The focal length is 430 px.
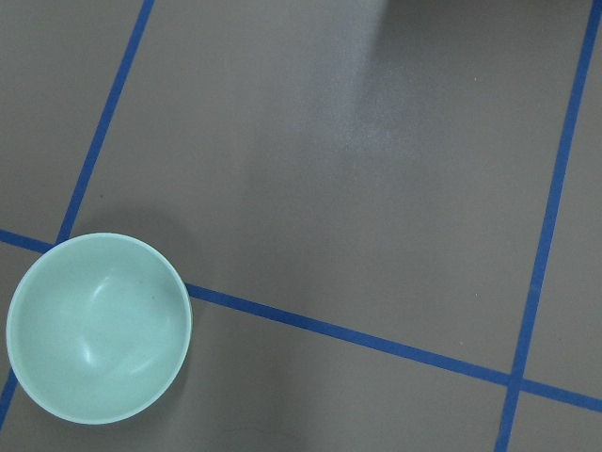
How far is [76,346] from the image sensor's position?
0.35 m

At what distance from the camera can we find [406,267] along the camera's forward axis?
369mm

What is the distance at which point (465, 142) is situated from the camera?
381 mm

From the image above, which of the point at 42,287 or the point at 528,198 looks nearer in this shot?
the point at 42,287

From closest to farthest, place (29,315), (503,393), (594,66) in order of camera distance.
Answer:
(29,315), (503,393), (594,66)

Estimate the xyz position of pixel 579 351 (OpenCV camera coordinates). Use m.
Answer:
(0.232, 0.106, 0.359)

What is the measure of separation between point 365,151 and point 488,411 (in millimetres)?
240

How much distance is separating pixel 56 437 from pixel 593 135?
1.720ft

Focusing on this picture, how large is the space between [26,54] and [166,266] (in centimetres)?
25.5

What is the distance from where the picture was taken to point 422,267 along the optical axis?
14.53 inches

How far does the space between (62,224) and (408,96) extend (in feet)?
1.07

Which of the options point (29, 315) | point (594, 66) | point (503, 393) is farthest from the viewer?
point (594, 66)

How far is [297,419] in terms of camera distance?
35.6cm

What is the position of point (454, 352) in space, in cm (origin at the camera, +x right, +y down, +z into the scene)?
(12.7, 10.6, 36.0)

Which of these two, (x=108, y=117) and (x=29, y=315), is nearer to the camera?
(x=29, y=315)

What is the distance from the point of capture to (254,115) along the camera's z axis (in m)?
0.39

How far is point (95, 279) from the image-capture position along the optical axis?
35.4 centimetres

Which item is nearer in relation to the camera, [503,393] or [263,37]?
[503,393]

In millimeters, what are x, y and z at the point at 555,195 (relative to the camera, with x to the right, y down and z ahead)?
(220, -25, 375)

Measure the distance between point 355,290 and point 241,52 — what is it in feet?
0.78

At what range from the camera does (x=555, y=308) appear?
364 mm

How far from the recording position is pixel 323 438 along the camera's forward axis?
0.35 metres

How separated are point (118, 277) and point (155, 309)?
4.0 cm
